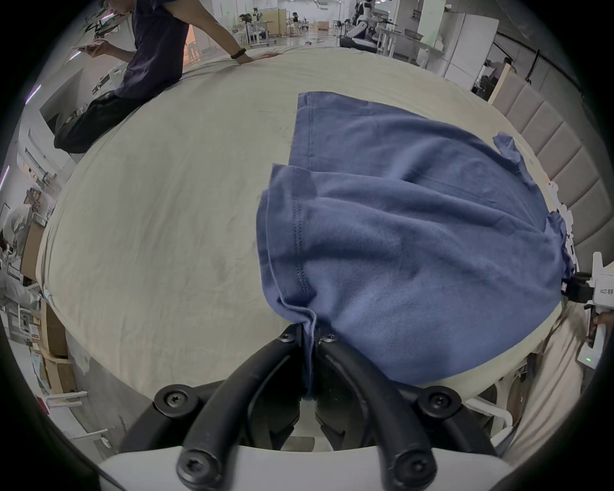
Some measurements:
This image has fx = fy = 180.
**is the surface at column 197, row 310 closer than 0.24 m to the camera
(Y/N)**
Y.

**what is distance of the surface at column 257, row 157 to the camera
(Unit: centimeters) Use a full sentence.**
The range from the camera to the surface at column 257, row 157 is 15.5 cm.

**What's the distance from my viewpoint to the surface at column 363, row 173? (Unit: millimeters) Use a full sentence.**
Seen from the camera, the surface at column 363, row 173 lies at a depth of 158 mm.

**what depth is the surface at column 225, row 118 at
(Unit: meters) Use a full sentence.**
Along the camera's viewing axis, the surface at column 225, row 118 is 0.185 m out.

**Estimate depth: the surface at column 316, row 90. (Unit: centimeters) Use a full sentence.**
The surface at column 316, row 90 lies at roughly 21.8 cm from the camera.

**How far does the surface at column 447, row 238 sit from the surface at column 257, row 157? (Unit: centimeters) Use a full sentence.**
The actual distance between the surface at column 257, row 157 and the surface at column 447, row 238 is close to 18.6 cm.

